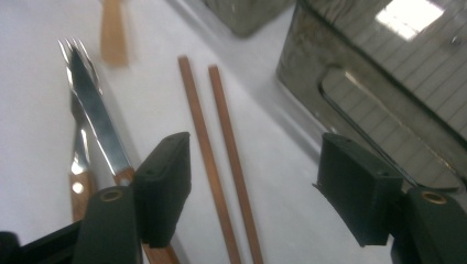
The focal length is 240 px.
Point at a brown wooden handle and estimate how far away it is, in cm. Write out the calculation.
Pixel: (113, 54)
Edges: (101, 33), (123, 33)
Size in pixels = 123 - 101 = 22 px
True size ≈ 1.6 cm
Distance = focal length * true size / size in pixels = 240 * 1.6 / 22 = 17.5 cm
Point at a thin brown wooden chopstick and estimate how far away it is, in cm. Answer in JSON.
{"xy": [184, 63], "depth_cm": 19.2}
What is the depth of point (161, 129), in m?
0.179
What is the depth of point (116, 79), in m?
0.191
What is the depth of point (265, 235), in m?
0.157
